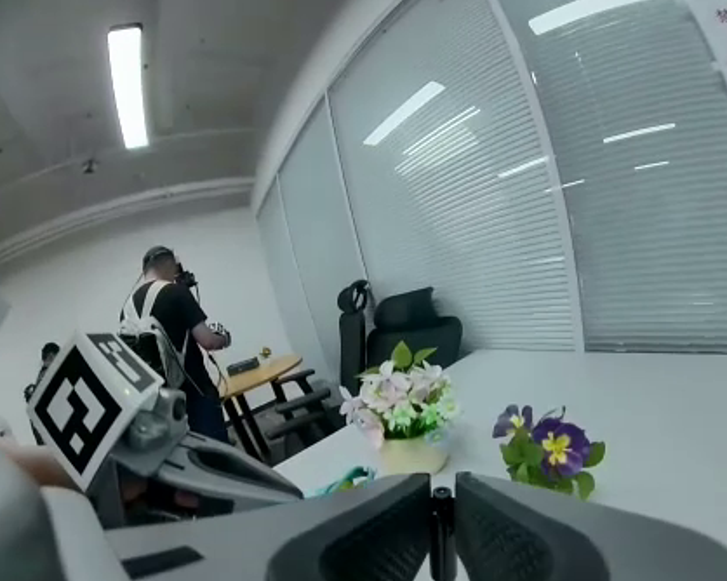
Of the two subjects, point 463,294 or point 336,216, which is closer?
point 463,294

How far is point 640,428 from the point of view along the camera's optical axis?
0.748ft

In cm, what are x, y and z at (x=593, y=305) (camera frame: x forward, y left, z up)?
(57.1, -65.0, -1.4)

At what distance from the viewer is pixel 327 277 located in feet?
6.53

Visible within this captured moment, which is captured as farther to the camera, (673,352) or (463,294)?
(463,294)

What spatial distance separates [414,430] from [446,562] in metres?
0.31

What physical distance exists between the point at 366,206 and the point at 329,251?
1.792 feet

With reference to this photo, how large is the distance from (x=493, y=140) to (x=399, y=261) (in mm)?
673

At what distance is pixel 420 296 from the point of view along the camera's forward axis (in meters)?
1.07

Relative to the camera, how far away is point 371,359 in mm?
1259

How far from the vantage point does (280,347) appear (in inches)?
131.93

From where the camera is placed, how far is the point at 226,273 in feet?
10.82

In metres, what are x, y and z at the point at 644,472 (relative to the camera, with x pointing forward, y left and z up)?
(0.159, -0.353, -0.226)

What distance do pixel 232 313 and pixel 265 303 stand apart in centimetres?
41.5

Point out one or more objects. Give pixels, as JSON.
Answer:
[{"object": "person", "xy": [167, 324]}]

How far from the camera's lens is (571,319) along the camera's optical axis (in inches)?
24.69

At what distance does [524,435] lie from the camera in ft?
0.66

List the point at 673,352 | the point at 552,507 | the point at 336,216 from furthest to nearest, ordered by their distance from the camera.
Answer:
the point at 336,216 → the point at 673,352 → the point at 552,507
